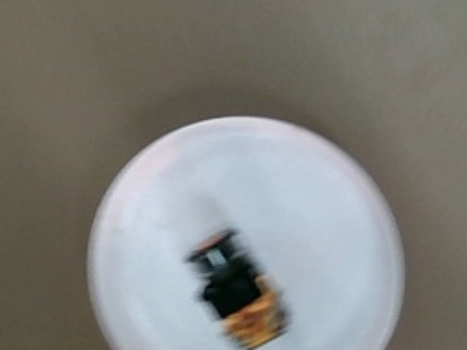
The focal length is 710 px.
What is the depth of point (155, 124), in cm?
43.6
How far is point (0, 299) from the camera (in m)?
0.46
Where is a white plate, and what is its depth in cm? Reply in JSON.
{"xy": [311, 217], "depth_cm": 42.2}
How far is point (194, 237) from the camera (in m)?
0.43
